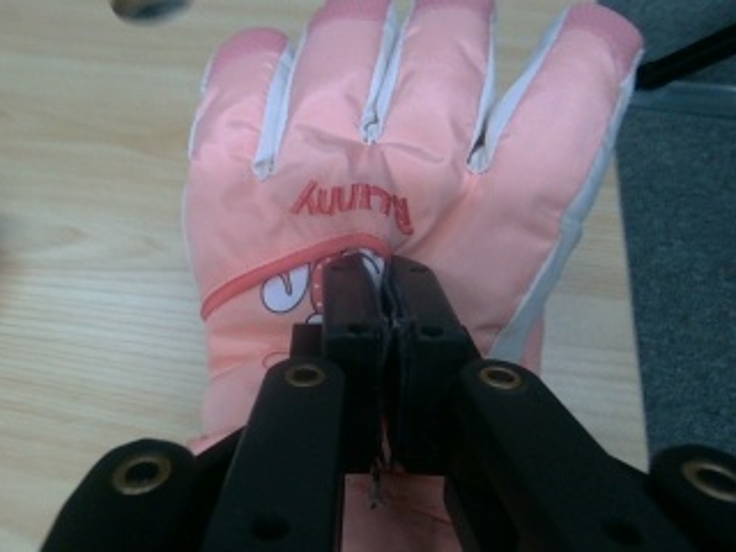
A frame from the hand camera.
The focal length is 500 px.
- Please give distance of the point at (x=295, y=371) from the point at (x=442, y=369). Use centimetres. Number only.
= 2.2
- Can you estimate how far the point at (x=502, y=226) is from the point at (x=477, y=228)? Use centimetres. Number only.
= 0.6
- depth from camera for the point at (x=31, y=83)
Use centimetres. Number only.
= 24.8
- Camera-wise, the point at (x=652, y=348) or the point at (x=619, y=212), which is closer?
= point at (x=619, y=212)
- What's the camera depth reading for the point at (x=502, y=226)? Use centimetres. Number only.
= 12.5
